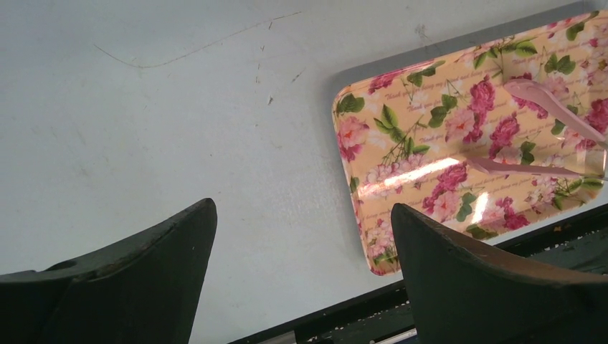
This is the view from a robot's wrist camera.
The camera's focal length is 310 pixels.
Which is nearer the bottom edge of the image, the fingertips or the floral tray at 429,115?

The fingertips are closer to the bottom edge than the floral tray at 429,115.

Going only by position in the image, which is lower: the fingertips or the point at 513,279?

In the image, the point at 513,279 appears lower than the fingertips.

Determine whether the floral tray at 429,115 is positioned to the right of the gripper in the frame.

yep

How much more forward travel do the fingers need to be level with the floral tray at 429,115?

The floral tray at 429,115: 15.5 cm.

